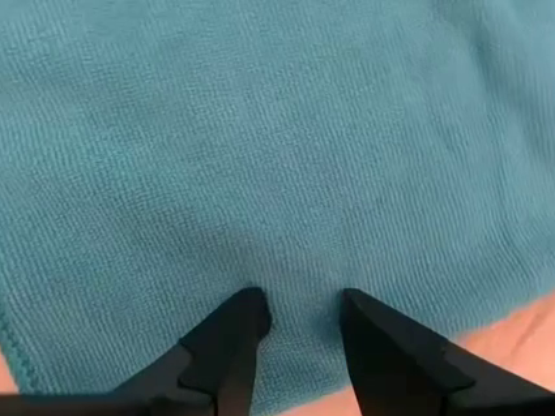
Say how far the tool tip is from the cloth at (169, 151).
5.3 centimetres in a straight line.
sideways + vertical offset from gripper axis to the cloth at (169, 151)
Shift 3.4 centimetres left and 4.0 centimetres up.
